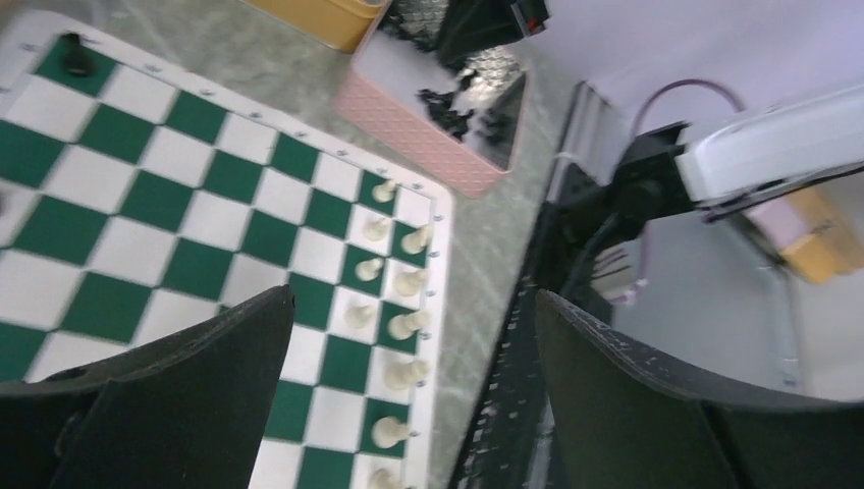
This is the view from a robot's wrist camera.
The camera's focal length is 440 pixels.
- After a quarter turn to the left, which edge would the board at x=187, y=203 be closer to, the bottom or top?
- Bottom
- Does the black pawn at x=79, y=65 fall inside the right half of the frame?
- No
- Would swinging the camera right bring the board at x=187, y=203 closer to the middle of the image?
- No
